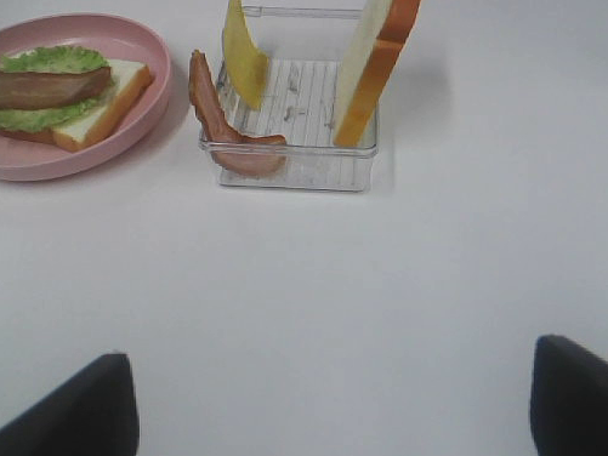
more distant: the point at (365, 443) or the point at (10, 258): the point at (10, 258)
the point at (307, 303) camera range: 410 millimeters
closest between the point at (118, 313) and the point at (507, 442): the point at (507, 442)
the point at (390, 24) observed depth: 417 millimeters
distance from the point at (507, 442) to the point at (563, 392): 268 millimeters
